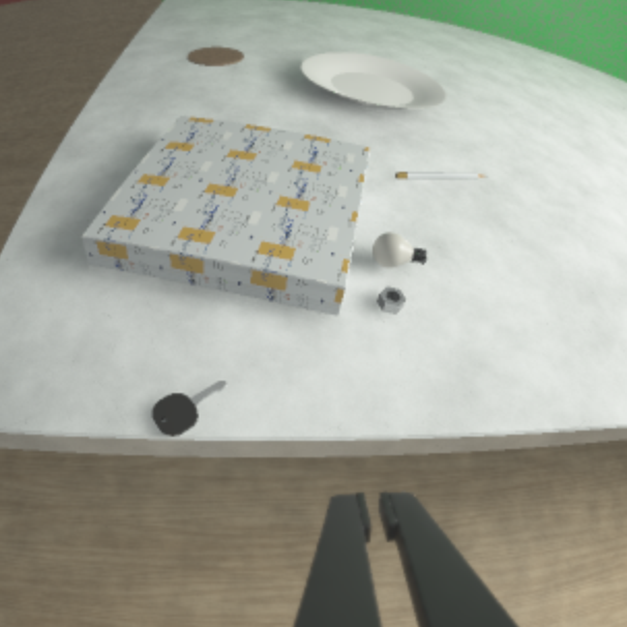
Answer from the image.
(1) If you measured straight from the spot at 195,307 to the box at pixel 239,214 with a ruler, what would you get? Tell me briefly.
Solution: Close to 8.7 centimeters.
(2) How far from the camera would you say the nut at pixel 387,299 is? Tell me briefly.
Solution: 39.3 centimeters, roughly.
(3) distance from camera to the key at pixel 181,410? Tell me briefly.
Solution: Close to 29.7 centimeters.
